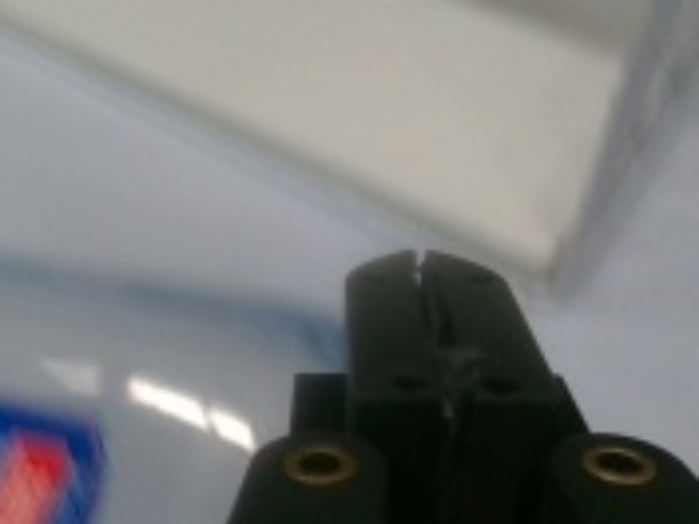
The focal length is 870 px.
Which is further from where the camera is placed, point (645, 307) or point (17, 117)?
point (17, 117)

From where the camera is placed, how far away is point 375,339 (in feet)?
0.282

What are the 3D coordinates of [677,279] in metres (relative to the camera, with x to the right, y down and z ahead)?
(0.080, 0.004, 0.212)

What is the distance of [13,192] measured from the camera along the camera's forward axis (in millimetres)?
233

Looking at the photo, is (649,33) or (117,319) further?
(649,33)

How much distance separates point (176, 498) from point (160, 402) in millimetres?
24

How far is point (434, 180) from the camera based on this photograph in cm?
21.6

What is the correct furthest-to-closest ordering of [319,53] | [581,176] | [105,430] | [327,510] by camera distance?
[319,53]
[581,176]
[105,430]
[327,510]

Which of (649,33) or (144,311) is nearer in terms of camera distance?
(144,311)

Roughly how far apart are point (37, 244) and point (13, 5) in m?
0.087

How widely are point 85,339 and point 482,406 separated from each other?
148mm

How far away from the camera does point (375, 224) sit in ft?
0.727

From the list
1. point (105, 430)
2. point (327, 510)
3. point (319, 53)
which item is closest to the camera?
point (327, 510)

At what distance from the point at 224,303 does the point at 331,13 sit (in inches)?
3.90

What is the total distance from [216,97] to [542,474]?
18.2cm

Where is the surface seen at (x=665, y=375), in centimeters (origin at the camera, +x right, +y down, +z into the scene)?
(7.2, 2.6, 19.7)

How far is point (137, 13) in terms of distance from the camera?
0.259m

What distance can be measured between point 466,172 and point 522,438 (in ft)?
0.478

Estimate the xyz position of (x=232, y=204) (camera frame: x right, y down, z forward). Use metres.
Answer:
(-0.031, -0.015, 0.230)

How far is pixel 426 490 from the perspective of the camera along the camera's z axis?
0.078 metres

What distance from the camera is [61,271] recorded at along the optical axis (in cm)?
21.6

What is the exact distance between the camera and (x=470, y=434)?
0.251ft

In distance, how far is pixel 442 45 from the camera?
247 mm
